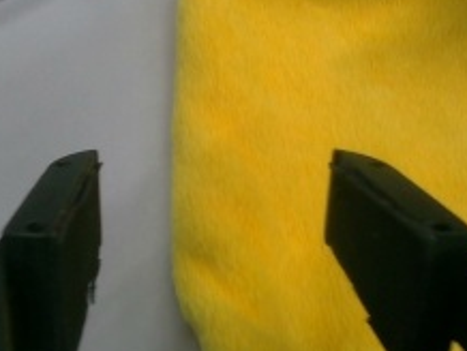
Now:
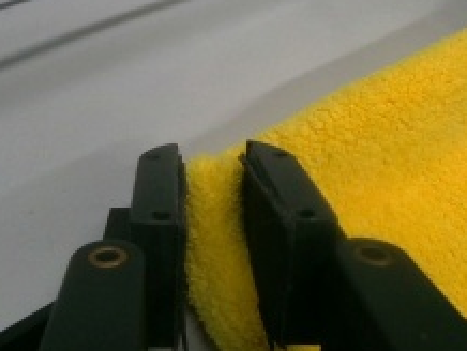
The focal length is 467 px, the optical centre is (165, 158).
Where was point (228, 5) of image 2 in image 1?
[12, 8]
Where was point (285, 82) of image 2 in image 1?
[52, 57]
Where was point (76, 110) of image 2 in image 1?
out of view
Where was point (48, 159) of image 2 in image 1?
out of view
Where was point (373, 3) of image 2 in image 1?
out of view
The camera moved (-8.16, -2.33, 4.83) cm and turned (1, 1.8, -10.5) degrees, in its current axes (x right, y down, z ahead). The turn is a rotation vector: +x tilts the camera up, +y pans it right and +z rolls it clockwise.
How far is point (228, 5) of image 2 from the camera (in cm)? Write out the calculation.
Same point in image 1: (12, 8)
Lens distortion: small
Without the rotation = (12, 8) rotated by (-1, -1.8, 10.5) degrees = (26, -11)
Parallax in x = 26 - 228 = -202 px
Pixels from centre = 26 - 165 = -139 px
Depth = (focal length * move right - pixels from centre * move ahead) / parallax = (467 * (-8.16) - (-139) * 4.83) / (-202) = (-3810.72 - (-671.37)) / (-202) = -3139.35 / (-202) = 15.5 cm
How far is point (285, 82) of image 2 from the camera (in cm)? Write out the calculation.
Same point in image 1: (52, 57)
Lens distortion: small
Without the rotation = (52, 57) rotated by (-1, -1.8, 10.5) degrees = (57, 44)
Parallax in x = 57 - 285 = -228 px
Pixels from centre = 57 - 165 = -108 px
Depth = (focal length * move right - pixels from centre * move ahead) / parallax = (467 * (-8.16) - (-108) * 4.83) / (-228) = (-3810.72 - (-521.64)) / (-228) = -3289.08 / (-228) = 14.4 cm
